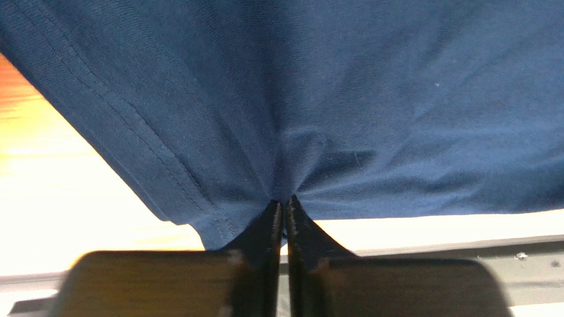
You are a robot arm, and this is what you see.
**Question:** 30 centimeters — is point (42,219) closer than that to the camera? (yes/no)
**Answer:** yes

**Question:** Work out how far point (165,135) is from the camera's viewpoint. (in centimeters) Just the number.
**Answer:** 12.1

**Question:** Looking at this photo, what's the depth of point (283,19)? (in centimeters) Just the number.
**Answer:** 9.0

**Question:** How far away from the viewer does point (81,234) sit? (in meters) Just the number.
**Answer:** 0.168

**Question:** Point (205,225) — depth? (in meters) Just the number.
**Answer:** 0.163

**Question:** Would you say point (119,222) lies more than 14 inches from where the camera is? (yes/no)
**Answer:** no

